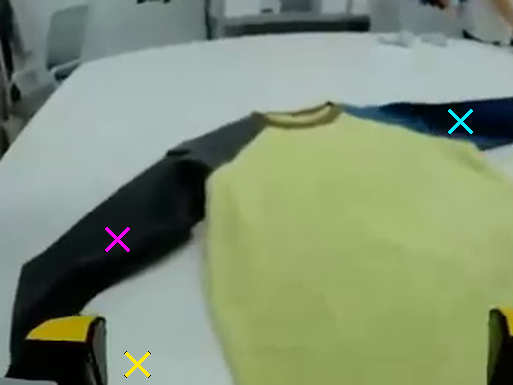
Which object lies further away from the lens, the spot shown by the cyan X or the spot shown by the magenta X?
It would be the spot shown by the cyan X.

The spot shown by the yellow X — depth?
It's 7.0 in away.

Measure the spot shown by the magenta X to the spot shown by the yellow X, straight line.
My estimate is 4.4 in.

